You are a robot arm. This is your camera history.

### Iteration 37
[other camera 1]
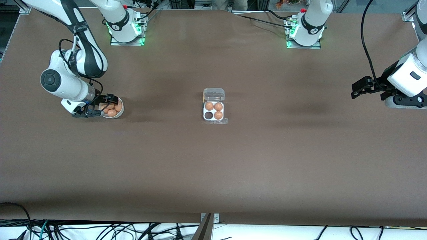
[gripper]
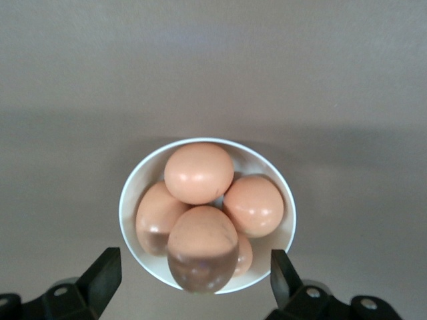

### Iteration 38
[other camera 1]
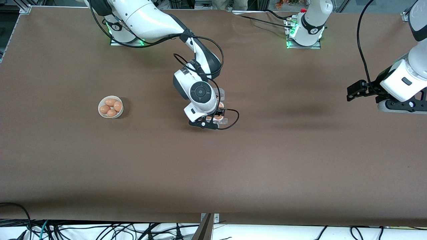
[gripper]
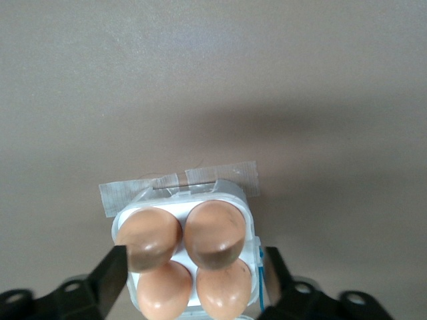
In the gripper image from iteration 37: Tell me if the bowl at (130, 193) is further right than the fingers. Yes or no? No.
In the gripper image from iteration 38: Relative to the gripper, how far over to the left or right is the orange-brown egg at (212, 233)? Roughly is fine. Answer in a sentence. The off-center distance of the orange-brown egg at (212, 233) from the gripper centerline is 9 mm right.
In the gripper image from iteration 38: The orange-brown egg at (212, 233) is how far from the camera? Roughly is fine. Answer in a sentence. The range from the camera to the orange-brown egg at (212, 233) is 151 mm.
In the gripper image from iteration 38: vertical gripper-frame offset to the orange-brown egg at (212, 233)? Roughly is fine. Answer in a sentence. In the wrist camera image, the vertical offset of the orange-brown egg at (212, 233) from the gripper's pointing line is 18 mm up.
